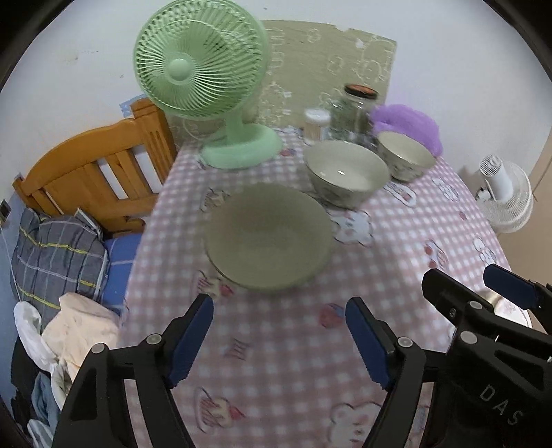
How far back from the surface at (400, 348) is the purple plush at (411, 121) along the optical axis? I need it in inches. Number only.
Answer: 12
For the olive plate at (269, 238) and the surface at (434, 133), which is farther from the camera?
Answer: surface at (434, 133)
distance from the purple plush at (411, 121) to the green desk fan at (204, 76)? I need it in inches. Number only.
Answer: 18
How far from the camera would you say the green desk fan at (204, 76) is? I need it in inches. Number only.
Answer: 8
Tell me if the larger bowl at (348, 172) is farther away than the small white-topped container at (316, 122). (yes/no)
Answer: no
How far into the scene is the surface at (353, 108), counting from the camera? I need it in inches. Number only.
Answer: 14
Please report the distance between the lens and the surface at (207, 73). I need it in inches. Number only.
Answer: 8
What's the distance from my viewpoint to the surface at (232, 370)? I need it in inches. Number only.
Answer: 7
